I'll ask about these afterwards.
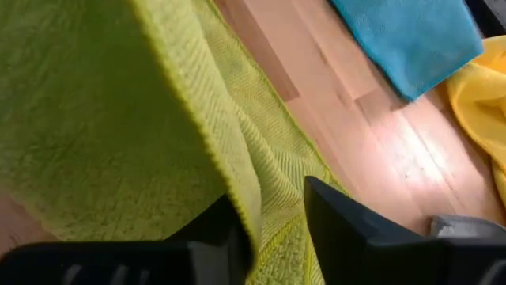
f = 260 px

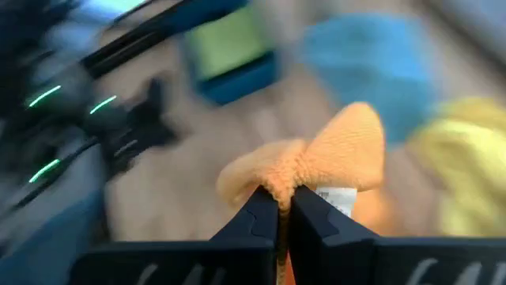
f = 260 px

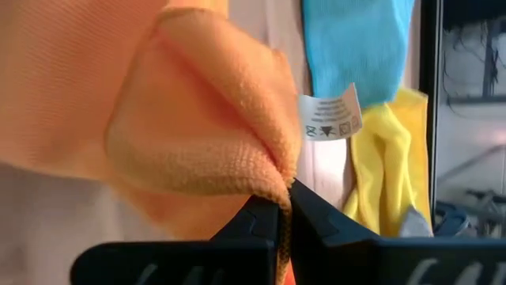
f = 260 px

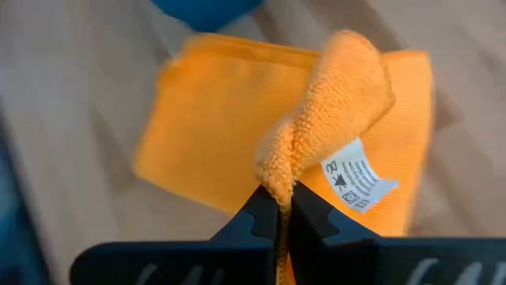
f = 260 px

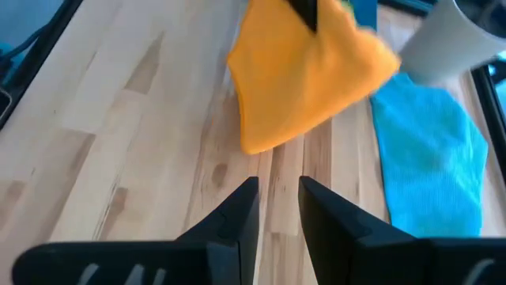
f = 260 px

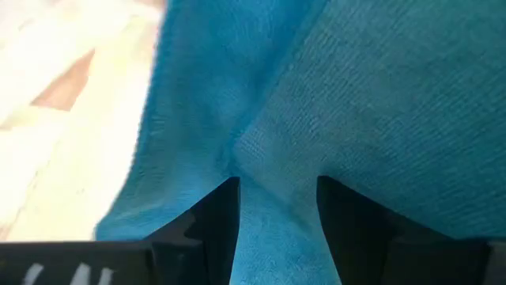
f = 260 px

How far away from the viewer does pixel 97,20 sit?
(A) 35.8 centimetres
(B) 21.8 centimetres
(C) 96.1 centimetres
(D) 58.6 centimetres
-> (A) 35.8 centimetres
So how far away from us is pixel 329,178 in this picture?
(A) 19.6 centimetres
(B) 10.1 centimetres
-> (B) 10.1 centimetres
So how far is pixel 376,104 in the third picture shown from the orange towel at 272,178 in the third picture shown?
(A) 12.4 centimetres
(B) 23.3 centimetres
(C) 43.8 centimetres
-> (B) 23.3 centimetres
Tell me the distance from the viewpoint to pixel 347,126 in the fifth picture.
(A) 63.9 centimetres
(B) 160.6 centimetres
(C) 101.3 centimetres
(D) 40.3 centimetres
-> (D) 40.3 centimetres
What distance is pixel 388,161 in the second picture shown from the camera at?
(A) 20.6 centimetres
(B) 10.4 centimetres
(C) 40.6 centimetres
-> (C) 40.6 centimetres
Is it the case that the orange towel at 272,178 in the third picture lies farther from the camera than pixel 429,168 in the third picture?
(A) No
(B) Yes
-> (A) No
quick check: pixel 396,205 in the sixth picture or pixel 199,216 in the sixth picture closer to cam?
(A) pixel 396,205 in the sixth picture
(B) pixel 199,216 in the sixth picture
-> (B) pixel 199,216 in the sixth picture
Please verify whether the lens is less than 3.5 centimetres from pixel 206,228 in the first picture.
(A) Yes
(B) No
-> (B) No
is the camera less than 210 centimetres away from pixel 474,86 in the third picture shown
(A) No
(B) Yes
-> (A) No
